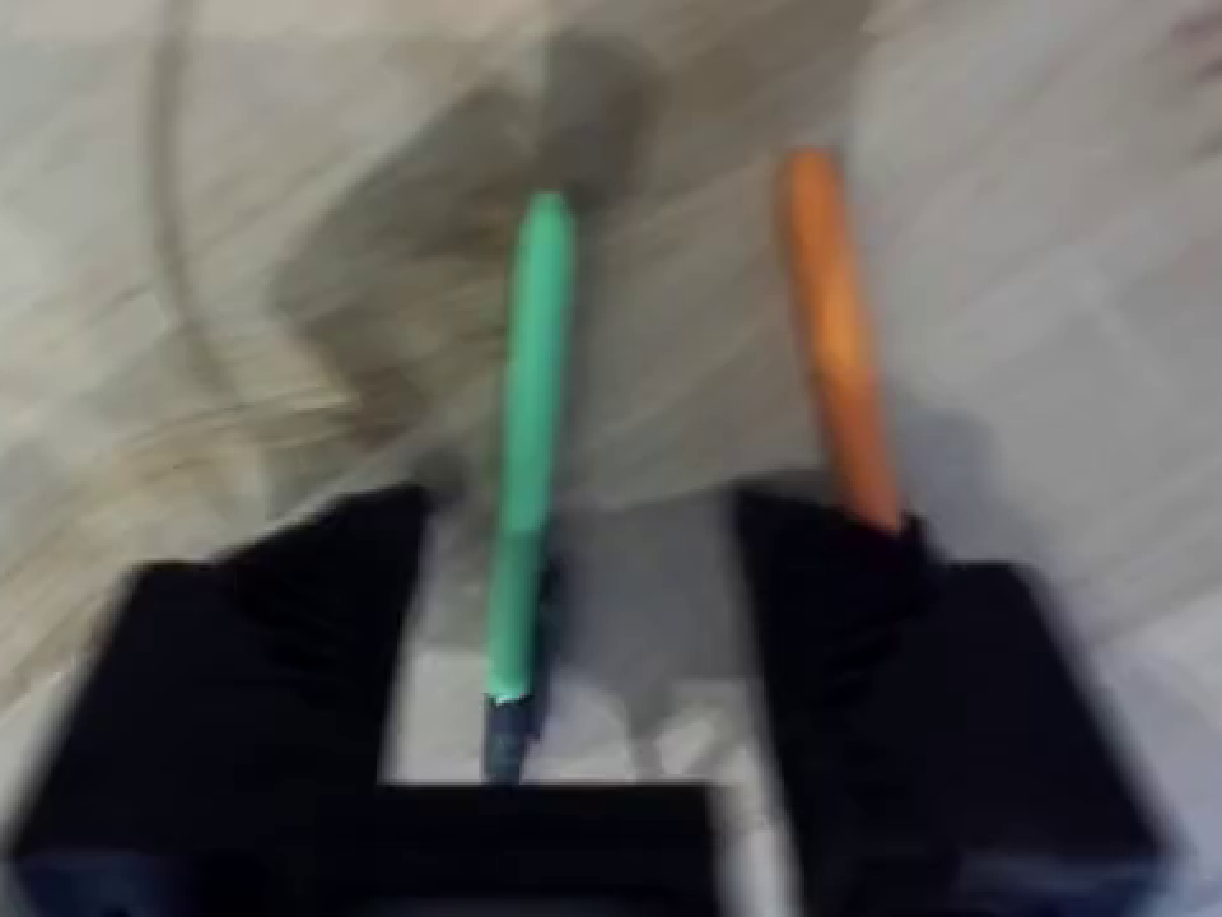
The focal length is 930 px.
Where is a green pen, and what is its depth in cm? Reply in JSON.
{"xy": [525, 419], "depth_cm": 18.9}
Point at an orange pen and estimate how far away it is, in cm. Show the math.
Pixel: (831, 322)
Edge pixels: (803, 349), (870, 336)
Apparent size = sqrt((870 - 803)**2 + (349 - 336)**2) = 68 px
Physical size ~ 1.3 cm
Distance from the camera = focal length * physical size / apparent size = 930 * 1.3 / 68 = 17.8 cm
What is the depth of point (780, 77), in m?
0.17
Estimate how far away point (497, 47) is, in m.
0.17
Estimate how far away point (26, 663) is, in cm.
22.3
